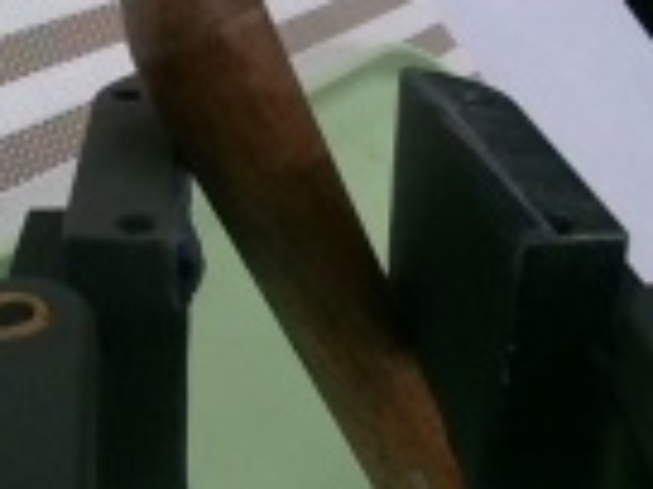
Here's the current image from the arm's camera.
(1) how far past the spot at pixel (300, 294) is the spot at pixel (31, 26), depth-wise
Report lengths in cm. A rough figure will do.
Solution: Roughly 15 centimetres.
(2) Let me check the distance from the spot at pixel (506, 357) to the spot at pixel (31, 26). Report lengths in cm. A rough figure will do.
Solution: Roughly 20 centimetres.
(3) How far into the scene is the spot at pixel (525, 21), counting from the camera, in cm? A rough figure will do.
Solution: Roughly 44 centimetres.
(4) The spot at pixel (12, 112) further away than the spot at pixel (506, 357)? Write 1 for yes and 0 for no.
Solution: 1
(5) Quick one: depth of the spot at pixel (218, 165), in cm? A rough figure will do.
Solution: Roughly 9 centimetres.
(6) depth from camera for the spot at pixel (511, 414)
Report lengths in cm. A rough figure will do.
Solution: Roughly 8 centimetres.
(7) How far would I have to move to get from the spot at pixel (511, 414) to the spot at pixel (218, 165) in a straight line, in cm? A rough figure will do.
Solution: Roughly 3 centimetres.
